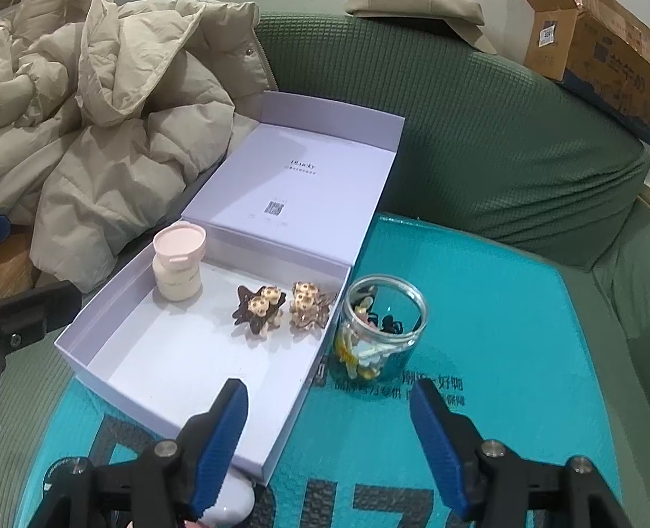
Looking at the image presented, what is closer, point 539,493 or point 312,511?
point 539,493

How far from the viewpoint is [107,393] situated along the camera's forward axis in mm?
214

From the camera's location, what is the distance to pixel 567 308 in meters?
0.40

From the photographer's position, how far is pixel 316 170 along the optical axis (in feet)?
1.38

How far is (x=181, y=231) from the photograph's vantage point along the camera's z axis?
329 millimetres

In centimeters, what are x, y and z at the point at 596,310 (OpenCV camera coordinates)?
(51.7, 7.1, 45.3)

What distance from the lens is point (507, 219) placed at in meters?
0.54

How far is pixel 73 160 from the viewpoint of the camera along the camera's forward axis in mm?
302

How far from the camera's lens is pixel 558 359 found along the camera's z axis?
333 mm

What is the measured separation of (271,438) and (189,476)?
0.661ft

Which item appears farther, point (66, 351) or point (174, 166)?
point (174, 166)

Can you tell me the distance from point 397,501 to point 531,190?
53.9 centimetres

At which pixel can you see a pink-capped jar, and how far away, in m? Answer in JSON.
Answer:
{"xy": [178, 264], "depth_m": 0.303}

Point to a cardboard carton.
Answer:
(601, 55)

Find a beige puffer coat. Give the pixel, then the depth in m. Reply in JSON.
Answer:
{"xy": [83, 108], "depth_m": 0.283}

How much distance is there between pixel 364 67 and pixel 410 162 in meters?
0.18

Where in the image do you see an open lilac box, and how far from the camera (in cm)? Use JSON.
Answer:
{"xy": [110, 364], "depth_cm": 26.6}

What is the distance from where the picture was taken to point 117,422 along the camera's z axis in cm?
22.6

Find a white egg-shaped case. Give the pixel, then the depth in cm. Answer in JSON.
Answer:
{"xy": [231, 507], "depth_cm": 16.8}

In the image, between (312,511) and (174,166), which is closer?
(312,511)

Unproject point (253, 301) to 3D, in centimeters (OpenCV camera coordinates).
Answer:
(-7.0, 3.6, 30.9)

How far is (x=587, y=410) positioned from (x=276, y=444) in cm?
37.5
